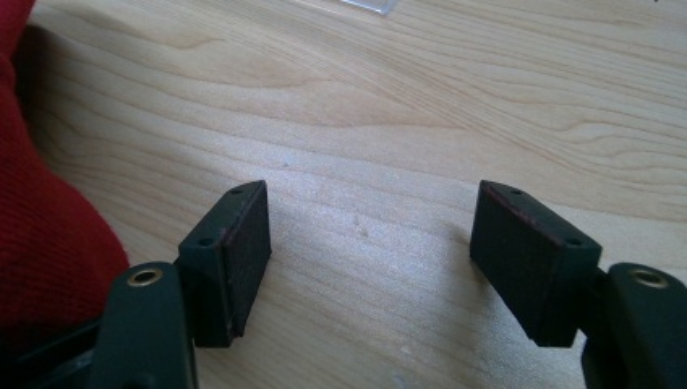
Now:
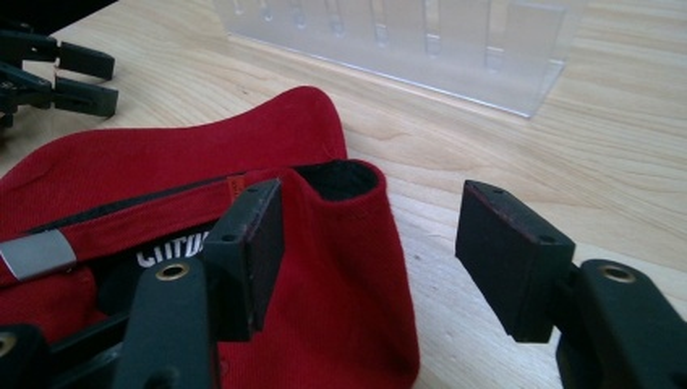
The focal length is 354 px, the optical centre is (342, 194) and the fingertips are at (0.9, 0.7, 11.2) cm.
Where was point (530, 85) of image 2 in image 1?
out of view
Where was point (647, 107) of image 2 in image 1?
[518, 3]
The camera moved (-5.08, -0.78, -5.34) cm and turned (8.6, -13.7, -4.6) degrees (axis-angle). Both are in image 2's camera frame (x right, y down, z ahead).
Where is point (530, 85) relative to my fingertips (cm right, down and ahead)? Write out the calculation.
In image 1: out of view, so can't triangulate
Depth by eye ≈ 20.0 cm
Right of the camera = (x - centre x) * depth / focal length = (530 - 342) * 20.0 / 354 = 10.6 cm
Down from the camera = (y - centre y) * depth / focal length = (85 - 194) * 20.0 / 354 = -6.2 cm
From the fingertips = (right, down, depth) - fingertips = (10.6, -6.2, 20.0) - (0.9, 0.7, 11.2) = (9.7, -6.9, 8.8) cm
Would the fingertips close on that exact spot? no
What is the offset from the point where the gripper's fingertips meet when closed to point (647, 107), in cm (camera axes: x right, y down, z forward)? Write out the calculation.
In image 1: (518, 3)
Lens distortion: small
Without the rotation = (518, 3) rotated by (-8.6, 13.7, 4.6) degrees = (637, 61)
Disparity in y = 61 - 107 = -46 px
Pixels from centre = 61 - 194 = -133 px
Depth = (focal length * move down - pixels from centre * move ahead) / disparity = (354 * (-0.78) - (-133) * (-5.34)) / (-46) = (-276.12 - 710.22) / (-46) = -986.34 / (-46) = 21.4 cm
Right of the camera ≈ 18.6 cm
Down from the camera ≈ -5.3 cm
From the fingertips = (right, down, depth) - fingertips = (18.6, -5.3, 21.4) - (0.9, 0.7, 11.2) = (17.7, -6.0, 10.2) cm
Would the fingertips close on that exact spot? no
